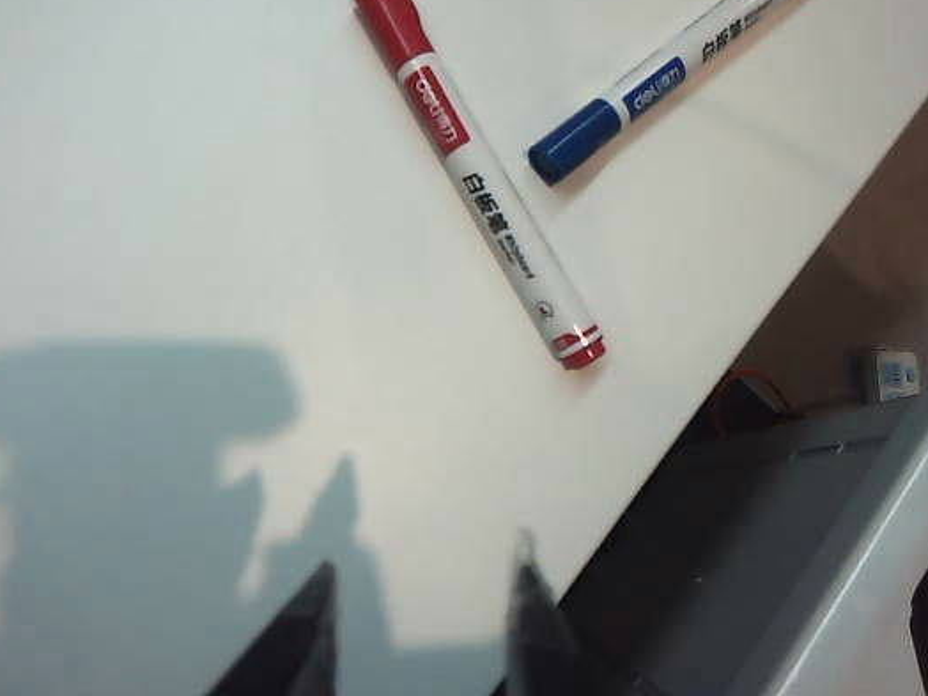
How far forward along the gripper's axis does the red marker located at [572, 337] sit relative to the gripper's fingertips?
14.8 cm.
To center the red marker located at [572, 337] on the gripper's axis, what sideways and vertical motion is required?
Right: 3.0 cm, down: 6.2 cm.
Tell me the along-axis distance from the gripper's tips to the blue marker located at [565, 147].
18.7 cm.
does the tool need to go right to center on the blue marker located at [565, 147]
Yes.
